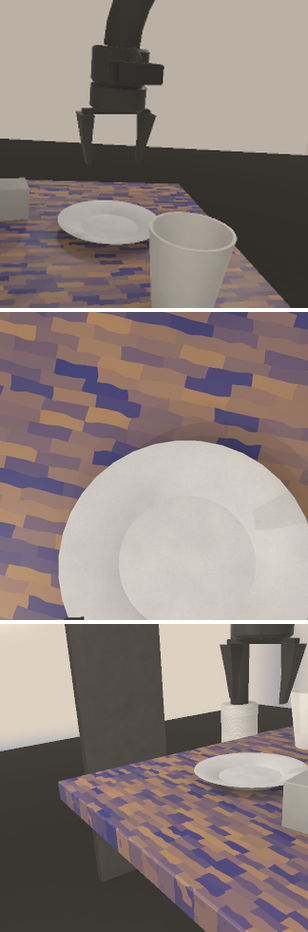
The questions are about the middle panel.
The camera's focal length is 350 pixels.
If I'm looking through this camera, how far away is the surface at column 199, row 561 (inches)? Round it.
Somewhere near 8 in.
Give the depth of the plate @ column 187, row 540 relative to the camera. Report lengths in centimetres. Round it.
Roughly 20 cm from the viewpoint.
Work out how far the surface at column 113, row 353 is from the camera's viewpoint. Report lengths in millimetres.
About 213 mm from the camera.
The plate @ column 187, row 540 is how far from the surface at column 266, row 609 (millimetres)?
approx 59 mm
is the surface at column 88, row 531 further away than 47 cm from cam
no
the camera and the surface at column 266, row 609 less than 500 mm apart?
yes
